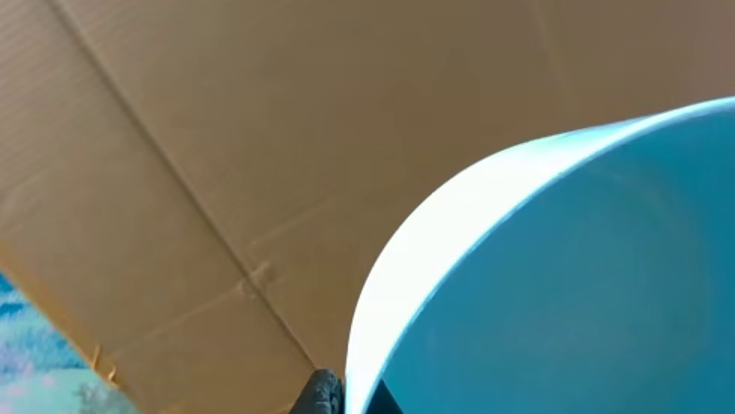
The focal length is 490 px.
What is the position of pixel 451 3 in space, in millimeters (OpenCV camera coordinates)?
(76, -186, 458)

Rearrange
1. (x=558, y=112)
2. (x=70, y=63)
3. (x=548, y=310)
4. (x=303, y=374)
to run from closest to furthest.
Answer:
(x=548, y=310) < (x=70, y=63) < (x=558, y=112) < (x=303, y=374)

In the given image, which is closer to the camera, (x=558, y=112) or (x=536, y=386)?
(x=536, y=386)

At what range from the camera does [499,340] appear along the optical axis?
0.452 feet

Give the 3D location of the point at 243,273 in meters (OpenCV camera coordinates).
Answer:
(-0.135, 0.072, 0.523)

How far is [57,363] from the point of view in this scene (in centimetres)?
54.1

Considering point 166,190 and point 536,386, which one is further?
point 166,190

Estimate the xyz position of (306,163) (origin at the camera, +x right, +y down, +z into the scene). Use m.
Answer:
(-0.062, -0.043, 0.490)

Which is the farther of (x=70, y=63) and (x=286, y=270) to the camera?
(x=286, y=270)

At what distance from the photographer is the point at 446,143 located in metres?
0.506

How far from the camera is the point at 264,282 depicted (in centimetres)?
53.0

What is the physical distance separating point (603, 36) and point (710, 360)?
42.9 centimetres

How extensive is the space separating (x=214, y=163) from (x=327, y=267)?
16.4 cm

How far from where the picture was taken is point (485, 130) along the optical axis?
0.507m

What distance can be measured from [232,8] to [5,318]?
0.420 m

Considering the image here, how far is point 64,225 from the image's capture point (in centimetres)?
47.3

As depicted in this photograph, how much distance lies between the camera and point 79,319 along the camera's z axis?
51.2cm

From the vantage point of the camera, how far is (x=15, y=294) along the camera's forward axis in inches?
19.86

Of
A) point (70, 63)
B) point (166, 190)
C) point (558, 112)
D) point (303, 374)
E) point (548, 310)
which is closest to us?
point (548, 310)

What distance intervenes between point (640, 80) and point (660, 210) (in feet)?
1.488

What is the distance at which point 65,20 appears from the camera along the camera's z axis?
1.350 feet

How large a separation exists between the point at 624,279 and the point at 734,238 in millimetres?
28

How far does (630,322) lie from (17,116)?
50.5 cm
